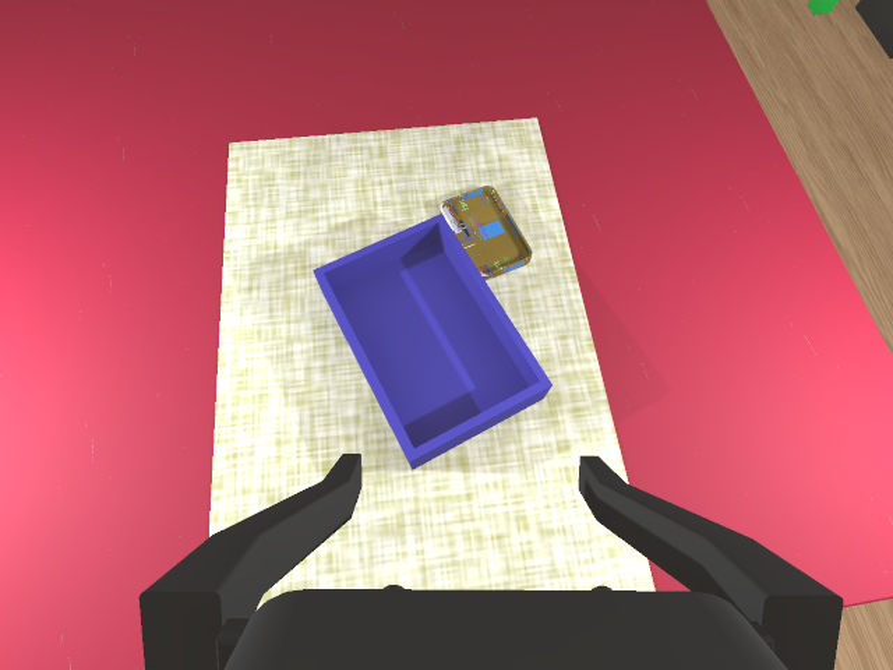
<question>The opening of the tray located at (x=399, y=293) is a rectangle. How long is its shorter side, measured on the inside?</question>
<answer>12.7 centimeters</answer>
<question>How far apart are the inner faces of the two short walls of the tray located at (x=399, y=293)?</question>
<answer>19.4 centimeters</answer>
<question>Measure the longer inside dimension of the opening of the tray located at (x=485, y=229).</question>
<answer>10.1 centimeters</answer>
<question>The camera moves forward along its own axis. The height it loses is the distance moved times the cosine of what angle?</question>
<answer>23 deg</answer>
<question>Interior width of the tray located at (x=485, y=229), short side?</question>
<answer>6.4 centimeters</answer>
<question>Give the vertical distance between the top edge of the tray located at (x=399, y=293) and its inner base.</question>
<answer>3.6 centimeters</answer>
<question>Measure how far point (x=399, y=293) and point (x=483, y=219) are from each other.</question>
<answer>13.3 centimeters</answer>
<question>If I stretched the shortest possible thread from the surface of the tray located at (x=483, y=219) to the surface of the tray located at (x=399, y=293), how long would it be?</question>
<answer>0.7 centimeters</answer>
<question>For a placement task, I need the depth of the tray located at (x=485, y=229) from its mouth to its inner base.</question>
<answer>0.8 centimeters</answer>
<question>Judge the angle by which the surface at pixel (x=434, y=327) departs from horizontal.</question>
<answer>0 deg</answer>
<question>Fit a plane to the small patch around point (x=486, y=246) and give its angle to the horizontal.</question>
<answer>0 deg</answer>
